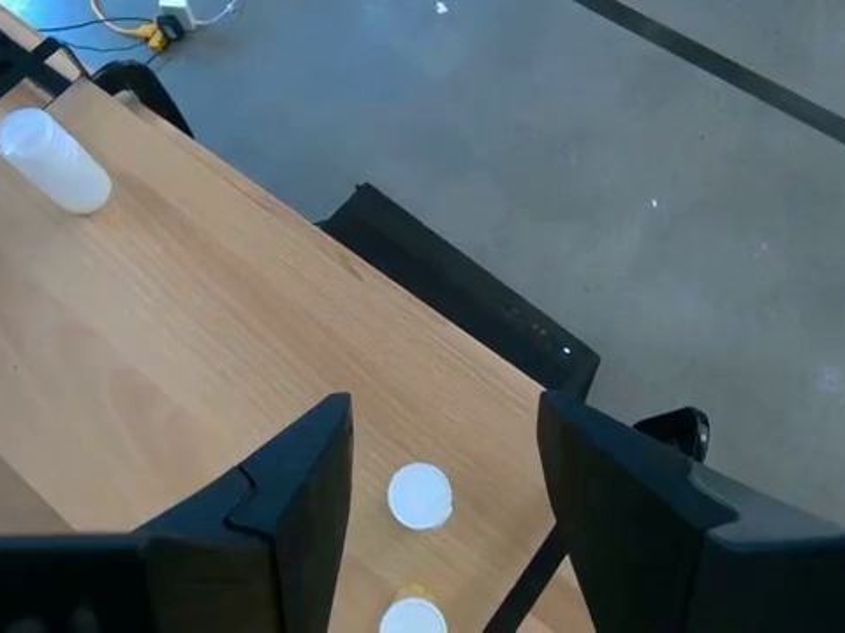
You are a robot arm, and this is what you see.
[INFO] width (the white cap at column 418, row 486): 26 millimetres
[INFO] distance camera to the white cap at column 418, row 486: 232 millimetres
